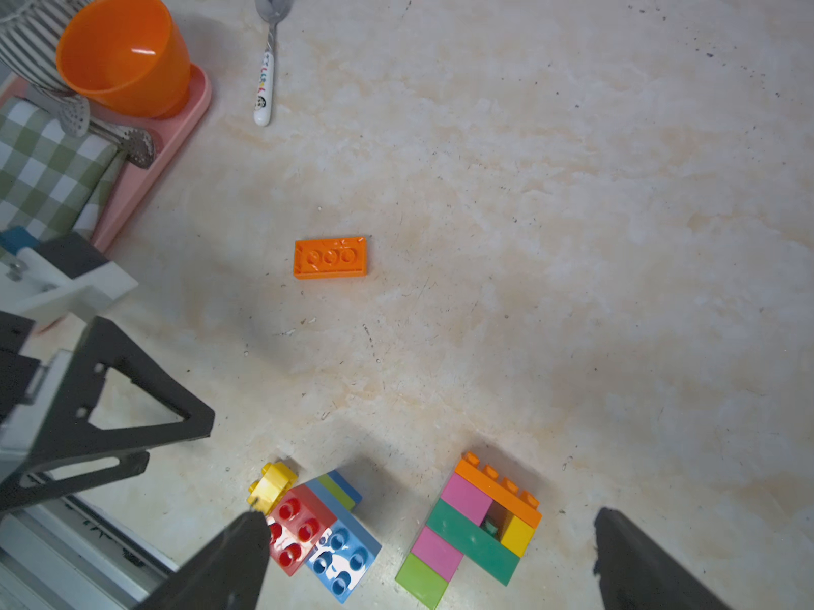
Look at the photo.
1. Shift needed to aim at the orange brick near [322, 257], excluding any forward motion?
I'd say 0.10m left and 0.00m up.
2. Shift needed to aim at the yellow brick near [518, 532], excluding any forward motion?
I'd say 0.05m right and 0.12m down.
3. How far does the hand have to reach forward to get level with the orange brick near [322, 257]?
Still 0.23m.
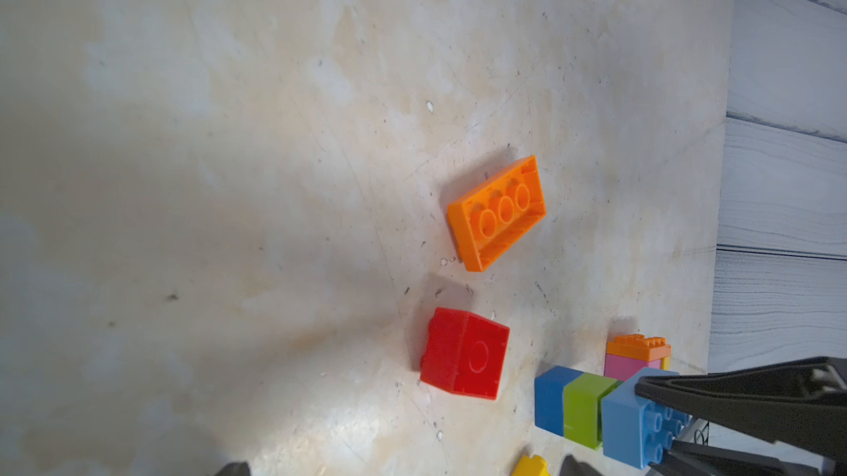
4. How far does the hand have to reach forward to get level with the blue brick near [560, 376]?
Still 0.10m.
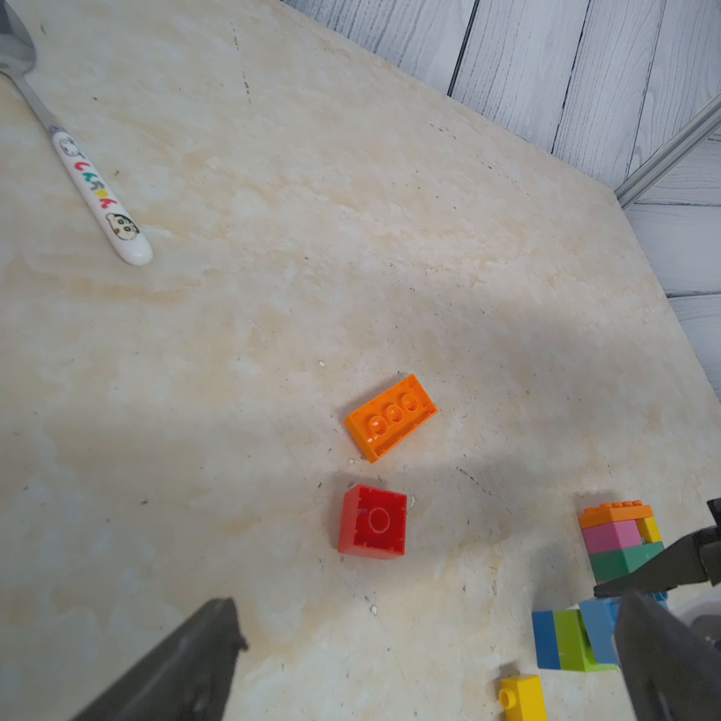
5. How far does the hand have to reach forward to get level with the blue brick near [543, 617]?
Still 0.11m.
